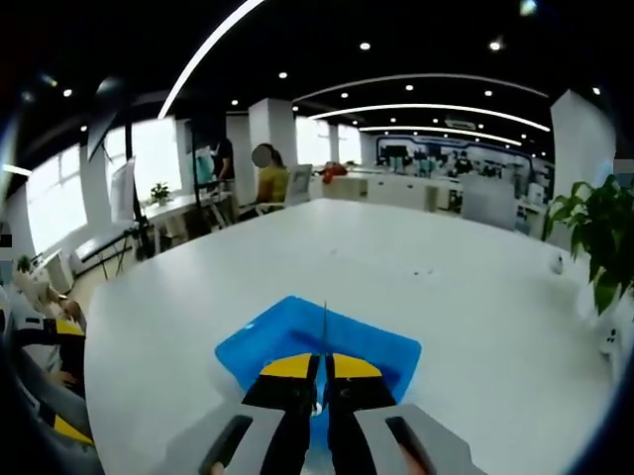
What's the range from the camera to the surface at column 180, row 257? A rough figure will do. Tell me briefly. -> Around 52 cm.
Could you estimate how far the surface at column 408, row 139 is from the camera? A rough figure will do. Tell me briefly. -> Approximately 469 cm.
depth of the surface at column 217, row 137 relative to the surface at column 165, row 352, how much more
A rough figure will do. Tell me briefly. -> About 115 cm further away.
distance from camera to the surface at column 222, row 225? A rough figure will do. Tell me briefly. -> 217 cm.
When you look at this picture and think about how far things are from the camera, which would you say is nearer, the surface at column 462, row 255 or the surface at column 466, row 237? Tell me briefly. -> The surface at column 462, row 255 is nearer.
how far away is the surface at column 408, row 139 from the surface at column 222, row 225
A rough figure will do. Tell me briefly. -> Around 513 cm, point to point.
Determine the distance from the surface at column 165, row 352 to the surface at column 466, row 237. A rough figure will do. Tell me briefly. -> Approximately 78 cm.
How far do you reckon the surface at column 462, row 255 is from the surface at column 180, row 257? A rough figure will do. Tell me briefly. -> About 76 cm.
